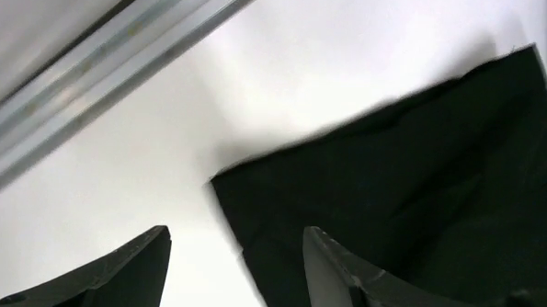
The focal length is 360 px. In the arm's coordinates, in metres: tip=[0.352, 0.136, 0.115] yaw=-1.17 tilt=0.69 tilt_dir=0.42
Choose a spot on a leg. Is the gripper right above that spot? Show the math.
Leg: pixel (364, 181)
Going straight down, the gripper lands at: (249, 189)
Error right in the picture ≈ 0.078 m
Error up in the picture ≈ 0.006 m
Picture right, in the arm's axes = (cos(yaw), sin(yaw)) = (cos(-1.17), sin(-1.17)) = (0.390, -0.921)
Picture up, in the arm's axes = (-sin(yaw), cos(yaw)) = (0.921, 0.390)
Move = error right * picture right + error up * picture up = 0.078 * (0.390, -0.921) + 0.006 * (0.921, 0.390) = (0.036, -0.069) m
New position = tip + move = (0.352, 0.136) + (0.036, -0.069) = (0.388, 0.067) m
Length of the move = sqrt(0.036^2 + (-0.069)^2) = 0.078 m
Lined up (within 0.02 m)? 0.078 >= 0.02, so no
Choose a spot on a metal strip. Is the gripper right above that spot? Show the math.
Metal strip: pixel (116, 56)
Going straight down, the gripper lands at: (249, 189)
Error right in the picture ≈ -0.095 m
Error up in the picture ≈ 0.092 m
Picture right, in the arm's axes = (cos(yaw), sin(yaw)) = (cos(-1.17), sin(-1.17)) = (0.390, -0.921)
Picture up, in the arm's axes = (-sin(yaw), cos(yaw)) = (0.921, 0.390)
Move = error right * picture right + error up * picture up = -0.095 * (0.390, -0.921) + 0.092 * (0.921, 0.390) = (0.048, 0.123) m
New position = tip + move = (0.352, 0.136) + (0.048, 0.123) = (0.400, 0.259) m
Length of the move = sqrt(0.048^2 + 0.123^2) = 0.132 m
Lined up (within 0.02 m)? 0.132 >= 0.02, so no
